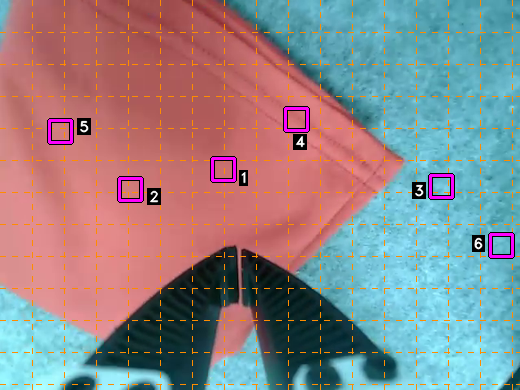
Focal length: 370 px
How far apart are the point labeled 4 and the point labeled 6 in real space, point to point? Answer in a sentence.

A string stretched from the point labeled 4 to the point labeled 6 would measure 13.2 cm.

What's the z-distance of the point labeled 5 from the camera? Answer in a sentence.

Seen from the camera, the point labeled 5 lies at a depth of 17.9 cm.

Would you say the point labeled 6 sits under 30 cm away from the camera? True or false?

True

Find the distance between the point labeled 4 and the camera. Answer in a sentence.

Along the camera's viewing axis, the point labeled 4 is 16.1 cm out.

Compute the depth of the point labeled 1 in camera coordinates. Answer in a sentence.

Measured from the camera, the point labeled 1 is 17.8 cm away.

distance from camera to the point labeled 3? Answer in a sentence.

The distance between the lens and the point labeled 3 is 18.5 cm.

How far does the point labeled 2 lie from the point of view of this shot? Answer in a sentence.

Along the camera's viewing axis, the point labeled 2 is 18.8 cm out.

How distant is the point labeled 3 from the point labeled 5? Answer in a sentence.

The estimated distance from the point labeled 3 to the point labeled 5 is 19.0 cm.

